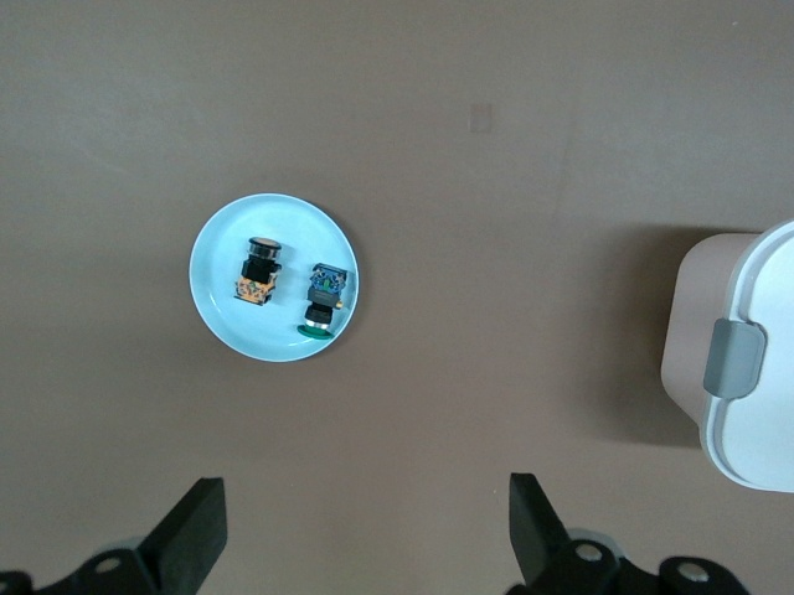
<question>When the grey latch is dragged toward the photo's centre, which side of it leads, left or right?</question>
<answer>left</answer>
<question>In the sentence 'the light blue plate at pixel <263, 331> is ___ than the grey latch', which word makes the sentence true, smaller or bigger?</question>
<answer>bigger</answer>
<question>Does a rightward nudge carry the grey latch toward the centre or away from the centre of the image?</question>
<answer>away from the centre</answer>
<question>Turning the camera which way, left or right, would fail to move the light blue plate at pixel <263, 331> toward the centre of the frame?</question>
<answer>right</answer>
